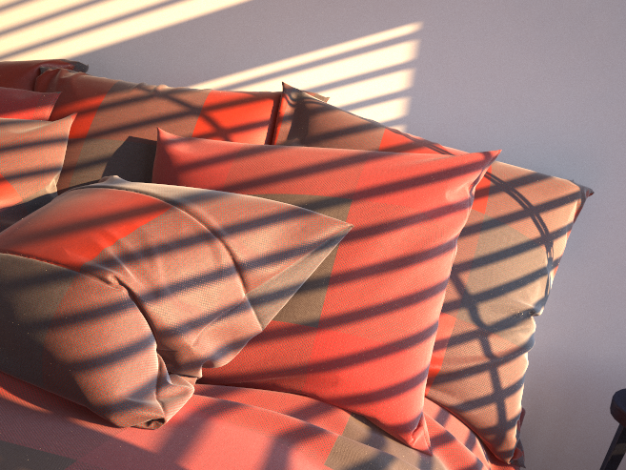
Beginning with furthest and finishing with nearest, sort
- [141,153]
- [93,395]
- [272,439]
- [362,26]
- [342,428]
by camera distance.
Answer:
[362,26], [141,153], [342,428], [272,439], [93,395]

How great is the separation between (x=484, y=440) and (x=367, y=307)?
0.48m

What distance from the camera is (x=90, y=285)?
1274mm

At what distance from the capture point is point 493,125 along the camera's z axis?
2.16 meters

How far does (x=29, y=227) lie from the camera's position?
1450mm

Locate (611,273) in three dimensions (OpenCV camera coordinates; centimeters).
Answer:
(73, 10, 214)

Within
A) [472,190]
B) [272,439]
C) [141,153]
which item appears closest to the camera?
[272,439]

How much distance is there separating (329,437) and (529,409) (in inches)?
41.8

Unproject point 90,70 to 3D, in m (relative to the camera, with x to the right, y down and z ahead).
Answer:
(-0.64, -0.47, 2.39)

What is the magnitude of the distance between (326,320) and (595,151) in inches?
38.4

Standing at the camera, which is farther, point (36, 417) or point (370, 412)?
point (370, 412)

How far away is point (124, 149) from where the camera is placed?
6.42ft

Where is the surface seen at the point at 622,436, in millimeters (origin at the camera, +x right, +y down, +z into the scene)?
(682, 446, 1907)

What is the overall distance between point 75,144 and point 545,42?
3.79 feet

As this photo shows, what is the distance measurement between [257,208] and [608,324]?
109 cm

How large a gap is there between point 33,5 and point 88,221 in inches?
49.6

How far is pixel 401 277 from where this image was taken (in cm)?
153

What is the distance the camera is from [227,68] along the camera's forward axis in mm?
2300

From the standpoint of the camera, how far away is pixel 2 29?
2.44m

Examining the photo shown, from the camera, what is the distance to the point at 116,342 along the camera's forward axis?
1.24 meters

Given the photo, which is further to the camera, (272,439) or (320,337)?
(320,337)

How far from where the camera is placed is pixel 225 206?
1.48 m
